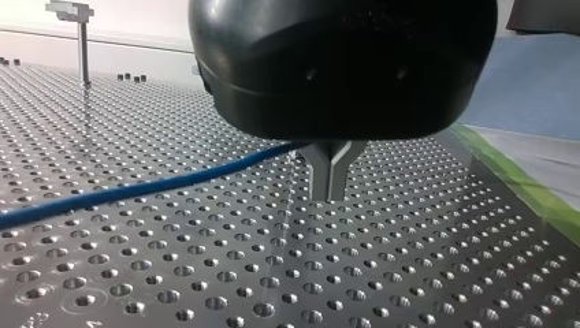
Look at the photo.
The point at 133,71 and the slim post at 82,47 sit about 65.6 cm from each other.
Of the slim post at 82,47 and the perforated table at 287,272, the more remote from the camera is the slim post.
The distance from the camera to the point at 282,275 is 19.8 cm.
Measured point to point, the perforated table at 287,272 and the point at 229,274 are 2.9 cm apart.
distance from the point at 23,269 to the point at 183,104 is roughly 42.8 cm
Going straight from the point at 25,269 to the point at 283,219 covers 13.5 cm.
